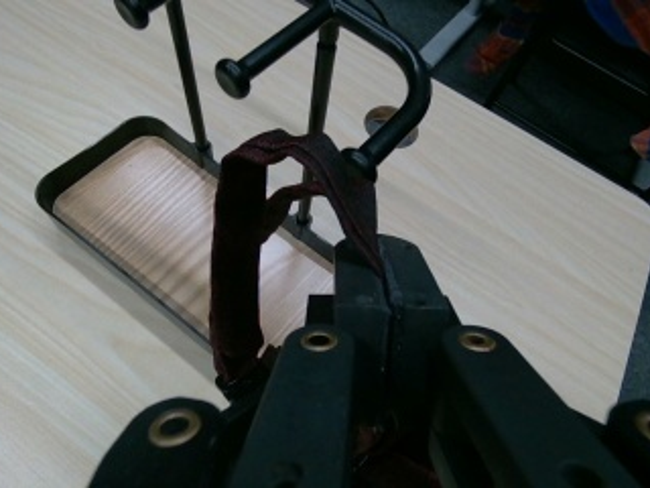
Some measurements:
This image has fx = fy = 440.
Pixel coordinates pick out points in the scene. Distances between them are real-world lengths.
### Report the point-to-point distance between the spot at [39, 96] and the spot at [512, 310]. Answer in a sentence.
The distance from the spot at [39, 96] to the spot at [512, 310] is 407 mm.

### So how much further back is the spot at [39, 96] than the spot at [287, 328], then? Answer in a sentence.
The spot at [39, 96] is farther from the camera than the spot at [287, 328] by 66 mm.

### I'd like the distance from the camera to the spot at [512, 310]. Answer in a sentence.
Relative to the camera, the spot at [512, 310] sits at a depth of 329 mm.

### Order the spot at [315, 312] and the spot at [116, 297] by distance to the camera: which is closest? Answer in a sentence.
Measured from the camera, the closer of the spot at [315, 312] and the spot at [116, 297] is the spot at [315, 312].

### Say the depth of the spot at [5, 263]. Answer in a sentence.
The camera is separated from the spot at [5, 263] by 289 mm.

